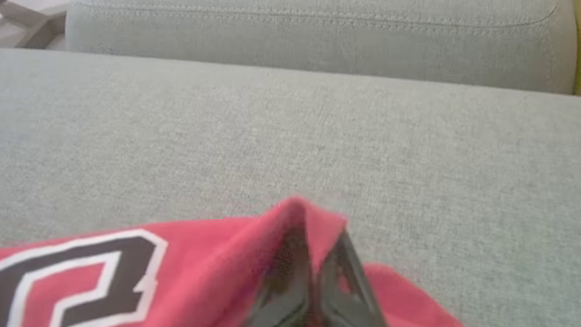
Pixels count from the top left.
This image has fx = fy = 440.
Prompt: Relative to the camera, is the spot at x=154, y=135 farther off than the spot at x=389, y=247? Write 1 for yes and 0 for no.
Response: 1

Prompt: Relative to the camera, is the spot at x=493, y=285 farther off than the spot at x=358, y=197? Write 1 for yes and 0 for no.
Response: 0

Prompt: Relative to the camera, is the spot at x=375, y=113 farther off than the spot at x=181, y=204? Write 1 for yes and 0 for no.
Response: 1

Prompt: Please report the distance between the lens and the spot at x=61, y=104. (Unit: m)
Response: 0.274 m.

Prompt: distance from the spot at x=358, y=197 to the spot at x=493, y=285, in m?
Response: 0.064 m.

